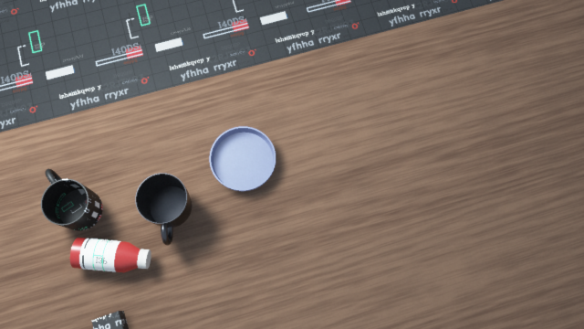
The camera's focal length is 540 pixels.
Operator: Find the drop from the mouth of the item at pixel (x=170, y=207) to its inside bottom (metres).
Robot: 0.075 m
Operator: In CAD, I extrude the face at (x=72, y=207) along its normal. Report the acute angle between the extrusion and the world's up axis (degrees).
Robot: 0 deg
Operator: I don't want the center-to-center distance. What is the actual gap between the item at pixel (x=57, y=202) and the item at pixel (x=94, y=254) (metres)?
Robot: 0.014 m
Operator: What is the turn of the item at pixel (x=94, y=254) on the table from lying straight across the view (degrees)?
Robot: 5 deg
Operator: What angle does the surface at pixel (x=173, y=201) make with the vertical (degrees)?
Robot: 90 deg
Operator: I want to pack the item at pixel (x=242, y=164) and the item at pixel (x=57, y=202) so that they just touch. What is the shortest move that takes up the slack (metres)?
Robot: 0.188 m
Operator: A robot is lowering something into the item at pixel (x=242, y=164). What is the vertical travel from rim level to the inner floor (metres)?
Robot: 0.017 m
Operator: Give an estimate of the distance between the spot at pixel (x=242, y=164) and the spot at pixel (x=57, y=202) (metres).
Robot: 0.305 m
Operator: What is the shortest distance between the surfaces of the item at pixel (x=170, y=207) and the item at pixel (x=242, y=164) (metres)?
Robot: 0.050 m
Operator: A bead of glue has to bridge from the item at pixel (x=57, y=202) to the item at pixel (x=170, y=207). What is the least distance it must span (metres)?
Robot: 0.073 m
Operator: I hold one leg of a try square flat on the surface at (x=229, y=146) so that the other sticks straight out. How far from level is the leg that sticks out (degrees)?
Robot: 90 deg
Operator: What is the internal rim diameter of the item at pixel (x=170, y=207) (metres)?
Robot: 0.076 m
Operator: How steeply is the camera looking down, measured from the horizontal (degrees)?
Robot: 76 deg
